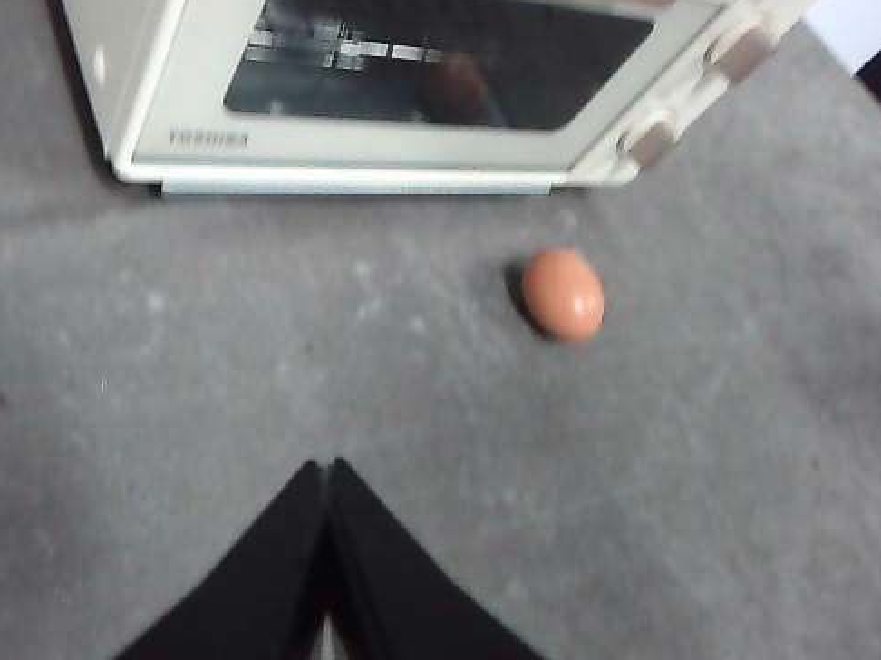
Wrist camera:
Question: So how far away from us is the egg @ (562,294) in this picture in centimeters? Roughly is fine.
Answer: 48

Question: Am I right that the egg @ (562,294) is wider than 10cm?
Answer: No

